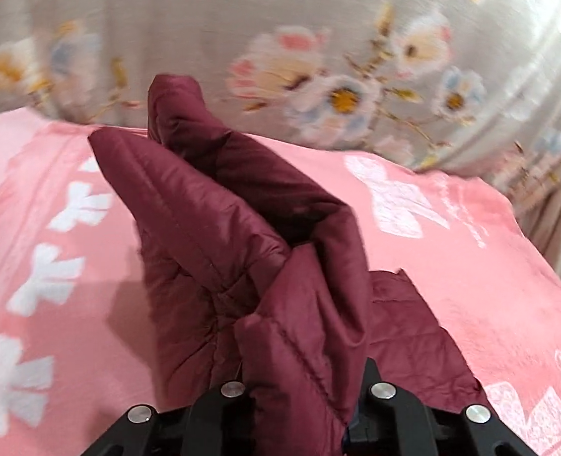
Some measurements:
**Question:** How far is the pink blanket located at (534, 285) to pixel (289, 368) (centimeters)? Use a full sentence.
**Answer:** The pink blanket located at (534, 285) and pixel (289, 368) sit about 77.3 cm from each other.

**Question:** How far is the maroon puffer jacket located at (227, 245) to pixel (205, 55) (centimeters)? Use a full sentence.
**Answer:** The maroon puffer jacket located at (227, 245) and pixel (205, 55) sit about 52.8 cm from each other.

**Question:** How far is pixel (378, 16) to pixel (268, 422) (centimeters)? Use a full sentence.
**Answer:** Pixel (378, 16) and pixel (268, 422) sit about 66.0 cm from each other.

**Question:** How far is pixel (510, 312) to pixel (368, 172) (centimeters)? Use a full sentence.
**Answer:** Pixel (510, 312) and pixel (368, 172) sit about 45.9 cm from each other.

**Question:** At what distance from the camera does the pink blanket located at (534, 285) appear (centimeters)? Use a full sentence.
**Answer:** The camera sees the pink blanket located at (534, 285) at a depth of 54.5 cm.

